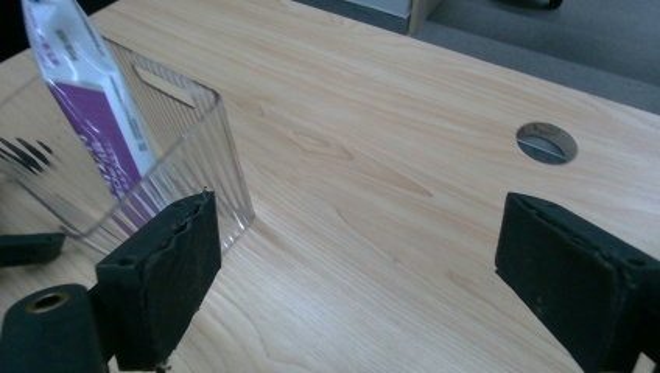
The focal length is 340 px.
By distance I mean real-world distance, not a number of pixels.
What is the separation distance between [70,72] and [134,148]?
0.051 m

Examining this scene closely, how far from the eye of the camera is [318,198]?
26.7 cm

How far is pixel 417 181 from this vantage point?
27.3 centimetres

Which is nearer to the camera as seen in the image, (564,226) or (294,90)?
(564,226)

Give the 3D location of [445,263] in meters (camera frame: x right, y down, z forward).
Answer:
(0.081, 0.053, 0.234)

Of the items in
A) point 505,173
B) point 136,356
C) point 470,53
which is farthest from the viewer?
point 470,53

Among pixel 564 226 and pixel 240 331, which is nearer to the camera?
pixel 564 226

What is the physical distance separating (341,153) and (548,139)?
19.0 cm

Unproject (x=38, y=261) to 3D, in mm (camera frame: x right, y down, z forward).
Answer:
(-197, 51, 227)

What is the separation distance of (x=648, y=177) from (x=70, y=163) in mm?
482

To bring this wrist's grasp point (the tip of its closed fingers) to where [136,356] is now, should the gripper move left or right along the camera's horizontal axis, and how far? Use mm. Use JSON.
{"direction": "left", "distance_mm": 45}

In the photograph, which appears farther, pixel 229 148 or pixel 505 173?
pixel 505 173

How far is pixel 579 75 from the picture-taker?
1203 millimetres

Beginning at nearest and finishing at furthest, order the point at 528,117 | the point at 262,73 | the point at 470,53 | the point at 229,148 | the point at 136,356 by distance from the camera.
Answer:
1. the point at 136,356
2. the point at 229,148
3. the point at 528,117
4. the point at 262,73
5. the point at 470,53

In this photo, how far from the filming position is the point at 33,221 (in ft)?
0.880

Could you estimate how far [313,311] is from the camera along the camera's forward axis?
21.9cm

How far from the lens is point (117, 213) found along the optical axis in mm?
142

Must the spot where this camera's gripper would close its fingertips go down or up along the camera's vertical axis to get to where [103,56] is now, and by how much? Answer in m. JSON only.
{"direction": "up", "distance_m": 0.081}

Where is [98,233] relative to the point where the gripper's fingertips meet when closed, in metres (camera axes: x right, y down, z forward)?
(-0.105, 0.011, 0.028)

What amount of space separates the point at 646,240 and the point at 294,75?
0.324 meters

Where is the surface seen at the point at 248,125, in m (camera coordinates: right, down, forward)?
(-0.075, -0.058, 0.314)

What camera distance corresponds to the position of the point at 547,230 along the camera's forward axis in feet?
0.244

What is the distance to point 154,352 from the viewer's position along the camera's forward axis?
0.063 metres

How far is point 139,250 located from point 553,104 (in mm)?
365

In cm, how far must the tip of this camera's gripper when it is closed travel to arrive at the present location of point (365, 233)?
13.9

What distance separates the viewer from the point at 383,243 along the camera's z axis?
9.59 inches

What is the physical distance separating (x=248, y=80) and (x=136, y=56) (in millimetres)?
165
